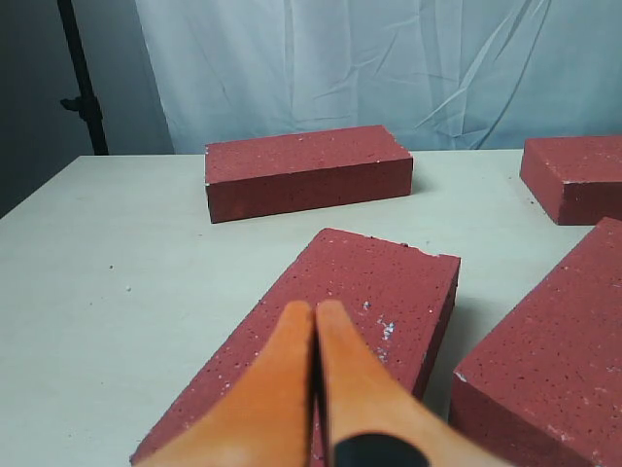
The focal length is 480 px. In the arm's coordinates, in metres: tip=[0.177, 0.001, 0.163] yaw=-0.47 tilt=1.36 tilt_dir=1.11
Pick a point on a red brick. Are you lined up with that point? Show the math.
Red brick: at (389, 286)
Spot straight below the gripper: below the picture
Offset right in the picture ≈ 0.056 m
Offset up in the picture ≈ 0.186 m
Picture right, in the arm's axes = (cos(yaw), sin(yaw)) = (cos(-0.47), sin(-0.47)) = (0.892, -0.453)
Picture up, in the arm's axes = (-sin(yaw), cos(yaw)) = (0.453, 0.892)
Move = offset right · picture right + offset up · picture up = 0.056 · (0.892, -0.453) + 0.186 · (0.453, 0.892) = (0.134, 0.141) m
Target = tip + move = (0.177, 0.001) + (0.134, 0.141) = (0.311, 0.142) m
Length of the move = √(0.134² + 0.141²) = 0.195 m
Lined up (within 0.02 m)? 0.195 ≥ 0.02, so no
